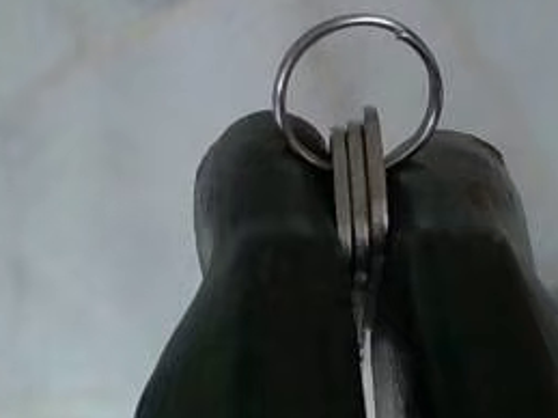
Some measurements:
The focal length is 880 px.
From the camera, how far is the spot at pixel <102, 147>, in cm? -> 70.5 cm
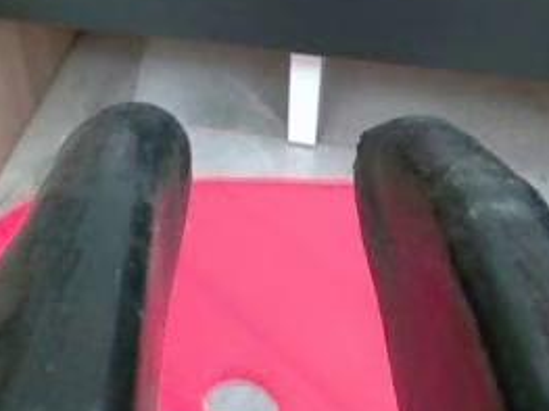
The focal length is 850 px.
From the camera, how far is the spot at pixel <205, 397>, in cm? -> 35.8 cm
